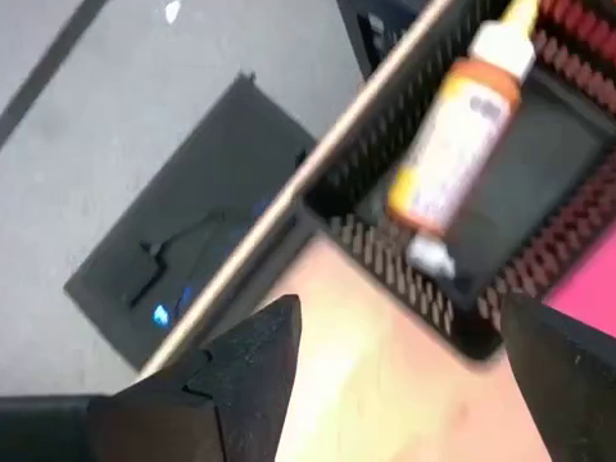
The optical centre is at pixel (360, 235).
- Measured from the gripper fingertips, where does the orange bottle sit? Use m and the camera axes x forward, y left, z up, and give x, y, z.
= 0.078, -0.034, 0.064
